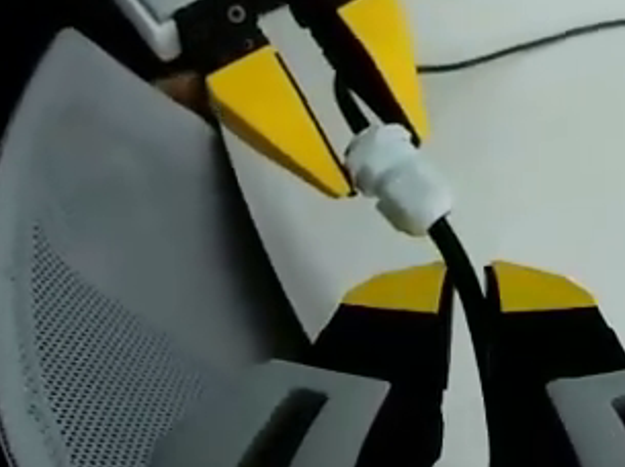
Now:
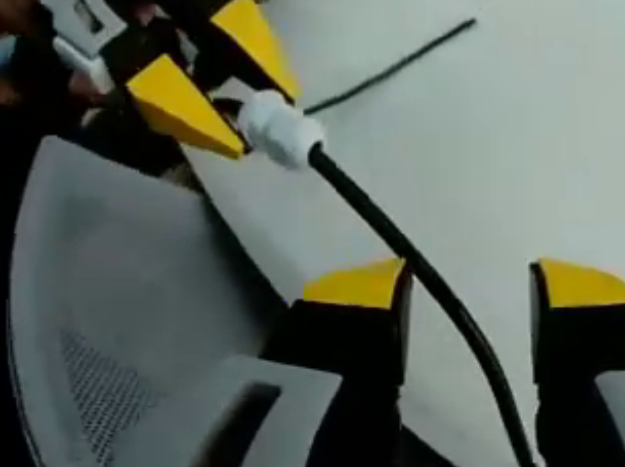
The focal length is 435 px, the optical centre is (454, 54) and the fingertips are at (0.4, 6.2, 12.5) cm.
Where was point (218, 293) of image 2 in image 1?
[201, 228]
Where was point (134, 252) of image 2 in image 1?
[127, 179]
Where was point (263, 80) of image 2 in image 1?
[389, 109]
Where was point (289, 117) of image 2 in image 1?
[419, 176]
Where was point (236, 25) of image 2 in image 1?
[367, 26]
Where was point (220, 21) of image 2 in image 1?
[348, 16]
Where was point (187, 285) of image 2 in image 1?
[174, 215]
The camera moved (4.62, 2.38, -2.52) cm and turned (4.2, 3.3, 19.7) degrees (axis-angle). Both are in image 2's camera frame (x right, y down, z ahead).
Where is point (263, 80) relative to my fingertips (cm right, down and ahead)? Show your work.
In image 1: (389, 109)
Lens distortion: too large to triangulate
Depth by eye ~ 15.2 cm
Right of the camera ~ -7.2 cm
Down from the camera ~ 1.0 cm
From the fingertips = (right, down, depth) - fingertips = (-7.2, 1.0, 15.2) - (0.4, 6.2, 12.5) = (-7.6, -5.2, 2.7) cm
Between the fingers? no
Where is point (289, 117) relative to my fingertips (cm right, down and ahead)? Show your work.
In image 1: (419, 176)
Lens distortion: small
With the camera's turn undone = (419, 176) rotated by (-4.2, -3.3, -19.7) degrees = (443, 220)
Parallax in x = 443 - 289 = 154 px
Pixels from centre = 443 - 454 = -11 px
Depth = (focal length * move right - pixels from centre * move ahead) / parallax = (435 * 4.62 - (-11) * (-2.52)) / 154 = (2009.7 - 27.72) / 154 = 1981.98 / 154 = 12.9 cm
Right of the camera ~ -5.2 cm
Down from the camera ~ 2.0 cm
From the fingertips = (right, down, depth) - fingertips = (-5.2, 2.0, 12.9) - (0.4, 6.2, 12.5) = (-5.6, -4.2, 0.4) cm
Between the fingers? no
